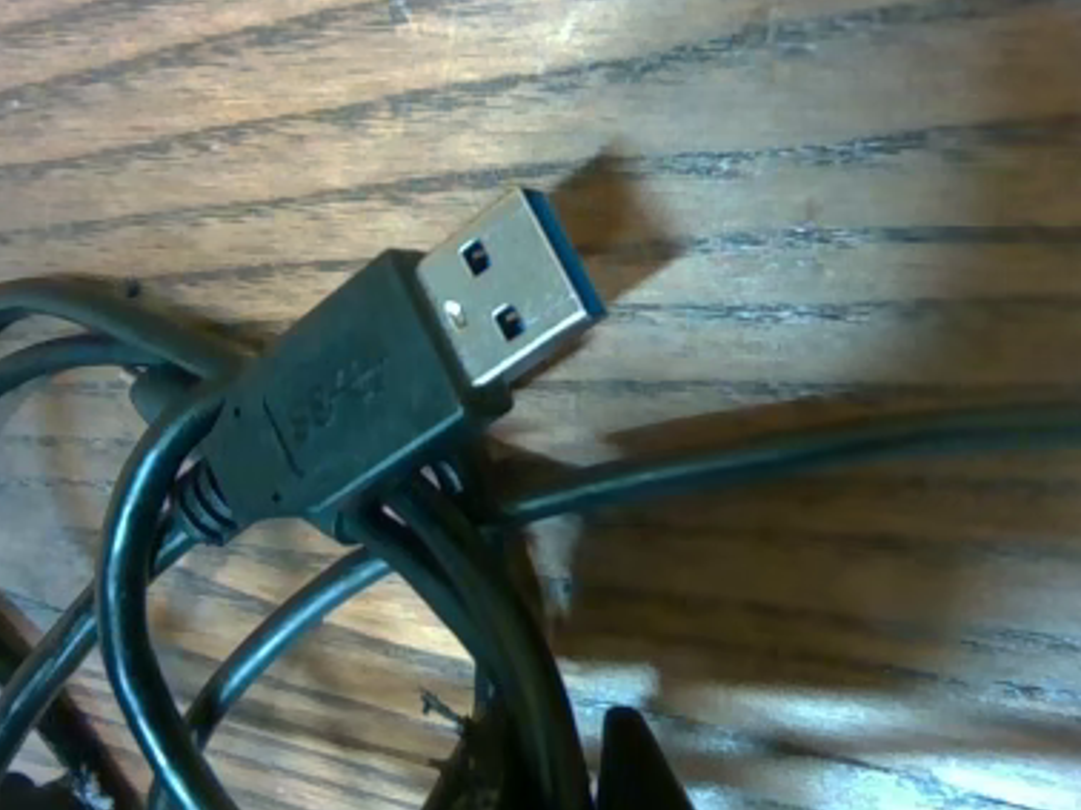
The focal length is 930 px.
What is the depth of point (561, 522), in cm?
10.3
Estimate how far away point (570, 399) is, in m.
0.098
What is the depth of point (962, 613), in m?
0.090
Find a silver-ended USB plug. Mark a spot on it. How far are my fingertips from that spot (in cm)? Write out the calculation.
Where the fingertips would meet: at (585, 751), depth ≈ 9.5 cm
Silver-ended USB plug: at (501, 276), depth ≈ 7.7 cm
Forward = object depth - fingertip depth = 7.7 - 9.5 = -1.8 cm
Right of the fingertips ≈ -0.7 cm
Down from the fingertips ≈ -4.6 cm
Distance = √(forward² + right² + down²) = √((-1.8)² + (-0.7)² + (-4.6)²) = 5.0 cm
